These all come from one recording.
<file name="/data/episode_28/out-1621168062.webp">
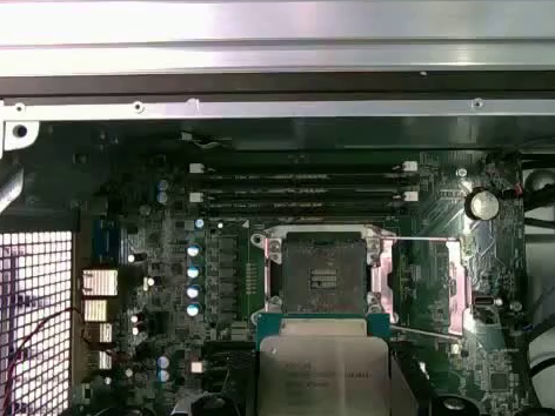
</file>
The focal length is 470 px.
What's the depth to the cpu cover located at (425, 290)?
Maybe 0.327 m.
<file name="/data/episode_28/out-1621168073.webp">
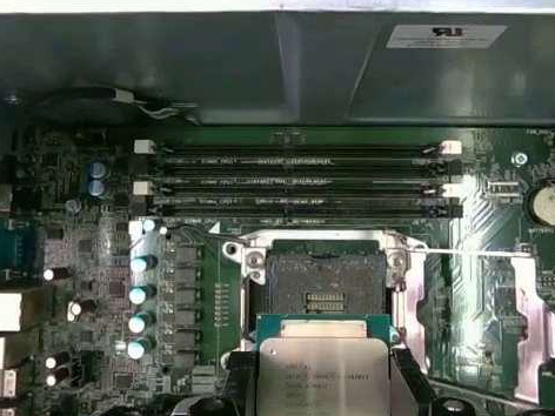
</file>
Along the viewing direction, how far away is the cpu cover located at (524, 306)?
The cpu cover located at (524, 306) sits about 0.183 m away.
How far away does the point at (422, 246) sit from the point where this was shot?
The camera is 0.232 m from the point at (422, 246).
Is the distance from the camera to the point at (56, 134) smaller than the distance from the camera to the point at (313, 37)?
no
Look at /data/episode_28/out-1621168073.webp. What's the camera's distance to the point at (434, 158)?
The point at (434, 158) sits about 0.227 m away.
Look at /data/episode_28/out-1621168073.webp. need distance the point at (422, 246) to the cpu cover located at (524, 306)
~0.059 m
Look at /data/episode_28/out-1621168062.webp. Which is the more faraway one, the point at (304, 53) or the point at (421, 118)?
My answer is the point at (304, 53).
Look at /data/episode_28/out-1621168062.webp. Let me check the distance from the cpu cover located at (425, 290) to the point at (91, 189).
Straight line: 0.232 m.
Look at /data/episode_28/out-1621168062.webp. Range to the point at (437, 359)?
0.325 m or so.
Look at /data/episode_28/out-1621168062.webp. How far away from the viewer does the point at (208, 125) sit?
About 0.266 m.
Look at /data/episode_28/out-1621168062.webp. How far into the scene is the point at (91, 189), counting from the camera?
Its depth is about 0.286 m.
